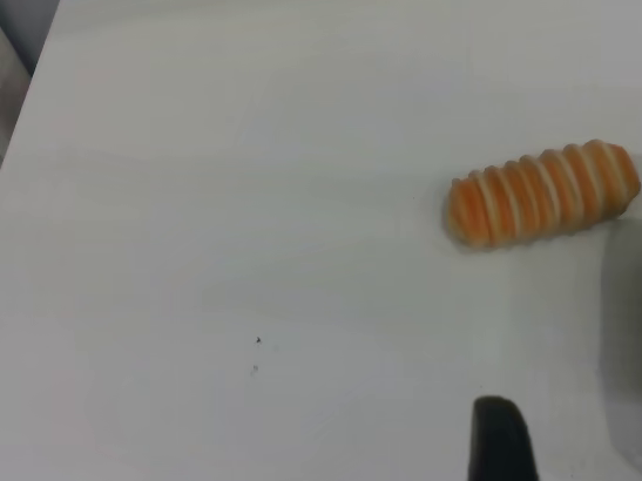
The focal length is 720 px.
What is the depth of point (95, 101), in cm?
58.6
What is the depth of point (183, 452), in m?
0.47
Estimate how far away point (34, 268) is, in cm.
51.9
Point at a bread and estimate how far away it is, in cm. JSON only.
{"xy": [578, 187], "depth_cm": 52.2}
